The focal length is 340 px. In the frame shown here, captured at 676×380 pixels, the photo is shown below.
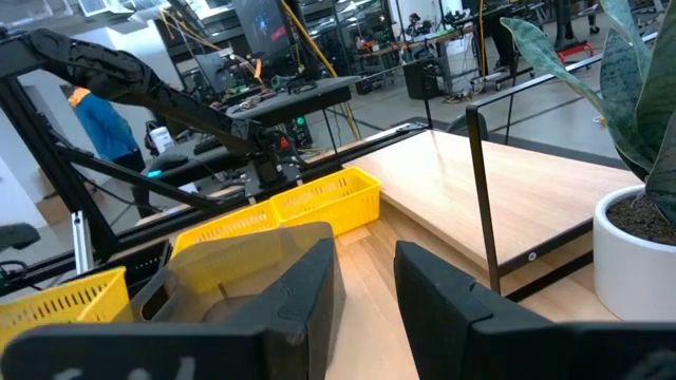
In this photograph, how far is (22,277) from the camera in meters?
0.677

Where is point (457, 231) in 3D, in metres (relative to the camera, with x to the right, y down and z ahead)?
(0.123, 0.040, 0.345)

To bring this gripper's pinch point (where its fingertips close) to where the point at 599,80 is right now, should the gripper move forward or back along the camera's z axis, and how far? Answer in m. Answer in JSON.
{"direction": "forward", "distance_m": 0.128}

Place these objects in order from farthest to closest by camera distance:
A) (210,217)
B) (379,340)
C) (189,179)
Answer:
(189,179)
(210,217)
(379,340)

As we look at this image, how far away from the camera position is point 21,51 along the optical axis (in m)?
0.409

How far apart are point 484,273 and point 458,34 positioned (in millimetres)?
3561

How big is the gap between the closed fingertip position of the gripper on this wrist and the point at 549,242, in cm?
23.8

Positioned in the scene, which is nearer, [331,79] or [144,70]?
[144,70]

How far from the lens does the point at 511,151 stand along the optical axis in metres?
0.490

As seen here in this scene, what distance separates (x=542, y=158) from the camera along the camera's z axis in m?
0.439

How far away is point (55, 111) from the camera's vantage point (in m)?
3.304

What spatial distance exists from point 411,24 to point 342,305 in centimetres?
387.6

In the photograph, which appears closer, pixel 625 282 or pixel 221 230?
pixel 625 282

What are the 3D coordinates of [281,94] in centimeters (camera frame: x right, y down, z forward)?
(-19.0, -34.2, 120.4)

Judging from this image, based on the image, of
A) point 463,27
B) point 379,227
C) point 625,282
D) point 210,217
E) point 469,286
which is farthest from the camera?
point 463,27

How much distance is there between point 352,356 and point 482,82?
3.636 m

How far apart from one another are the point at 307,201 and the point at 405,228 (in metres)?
0.179

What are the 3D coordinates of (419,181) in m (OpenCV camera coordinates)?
(0.120, -0.015, 0.487)

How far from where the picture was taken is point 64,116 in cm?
333.7

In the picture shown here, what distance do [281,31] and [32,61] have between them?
0.704 m

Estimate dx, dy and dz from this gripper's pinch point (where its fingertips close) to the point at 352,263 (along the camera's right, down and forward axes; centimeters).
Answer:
(1.0, 7.0, 31.6)

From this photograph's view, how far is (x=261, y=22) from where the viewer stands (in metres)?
1.145

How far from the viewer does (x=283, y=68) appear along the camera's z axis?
4.450 ft

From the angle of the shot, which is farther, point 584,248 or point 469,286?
point 584,248

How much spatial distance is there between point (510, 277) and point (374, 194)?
22.9cm

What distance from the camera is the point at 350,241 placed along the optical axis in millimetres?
475

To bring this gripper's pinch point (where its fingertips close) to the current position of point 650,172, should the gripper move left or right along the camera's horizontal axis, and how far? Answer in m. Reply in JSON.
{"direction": "right", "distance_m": 0.182}
